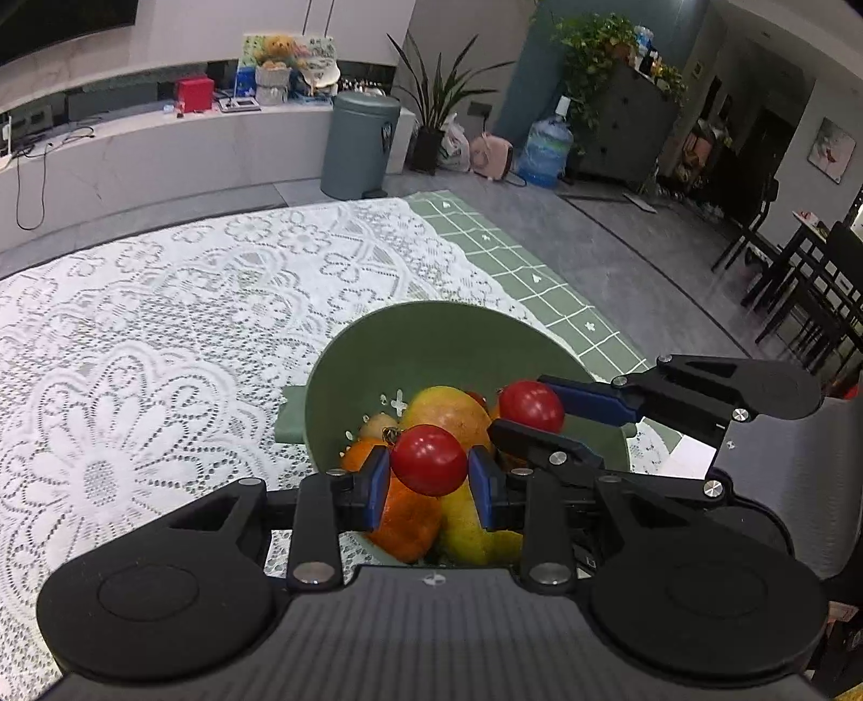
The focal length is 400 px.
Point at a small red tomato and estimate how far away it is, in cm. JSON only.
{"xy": [426, 458], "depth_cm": 14.3}
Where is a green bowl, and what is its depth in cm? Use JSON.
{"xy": [411, 346], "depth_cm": 28.5}
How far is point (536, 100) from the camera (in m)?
2.071
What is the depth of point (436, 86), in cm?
154.4
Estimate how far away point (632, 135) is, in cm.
237.6
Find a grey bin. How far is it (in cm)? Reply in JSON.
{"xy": [364, 120], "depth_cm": 119.6}
